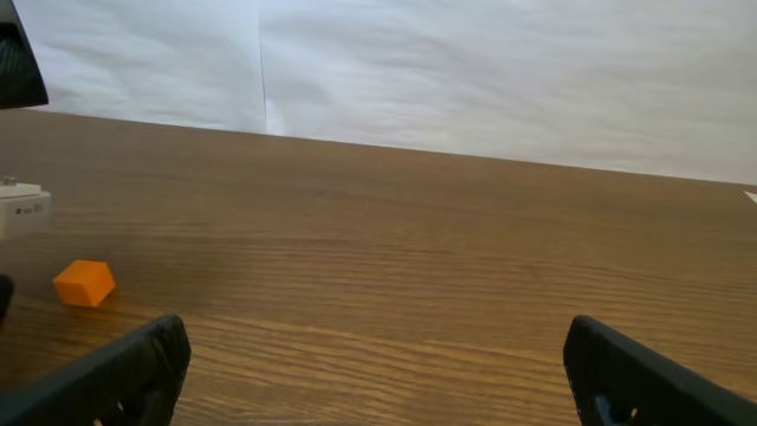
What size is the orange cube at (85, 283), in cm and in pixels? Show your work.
Physical span ≈ 3.7 cm
Edge pixels: (70, 266), (101, 300)
Apparent span = sqrt((101 - 70)^2 + (300 - 266)^2) = 46 px
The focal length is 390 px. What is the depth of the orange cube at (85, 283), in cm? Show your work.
Depth = focal length * physical span / apparent span = 390 * 3.7 / 46 = 31.4 cm
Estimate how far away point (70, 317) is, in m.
0.302
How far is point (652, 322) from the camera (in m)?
0.349
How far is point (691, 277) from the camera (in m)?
0.408
